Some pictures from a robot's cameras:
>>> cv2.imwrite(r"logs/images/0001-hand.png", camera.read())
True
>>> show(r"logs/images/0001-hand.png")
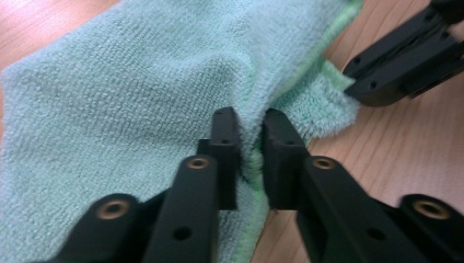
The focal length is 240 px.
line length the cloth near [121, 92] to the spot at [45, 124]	3.0 cm.
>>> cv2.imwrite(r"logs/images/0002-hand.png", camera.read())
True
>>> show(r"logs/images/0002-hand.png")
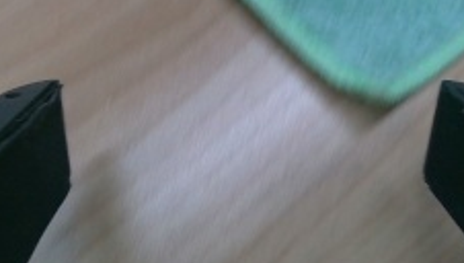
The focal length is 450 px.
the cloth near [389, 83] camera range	12.1 cm.
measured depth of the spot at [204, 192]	11.0 cm.
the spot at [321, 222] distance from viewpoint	10.8 cm.
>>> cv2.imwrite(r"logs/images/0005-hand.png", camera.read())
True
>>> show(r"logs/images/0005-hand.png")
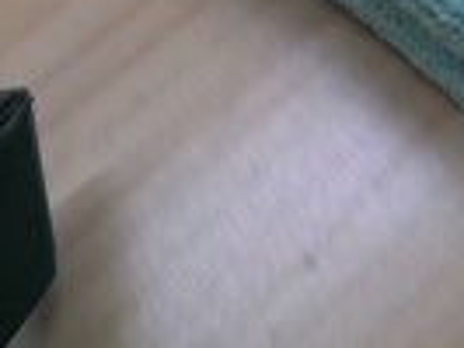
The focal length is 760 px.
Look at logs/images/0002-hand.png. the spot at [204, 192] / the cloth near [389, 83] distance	5.8 cm.
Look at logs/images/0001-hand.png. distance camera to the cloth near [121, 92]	9.1 cm.
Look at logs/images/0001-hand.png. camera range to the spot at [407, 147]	11.9 cm.
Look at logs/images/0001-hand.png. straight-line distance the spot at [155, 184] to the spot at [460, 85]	17.4 cm.
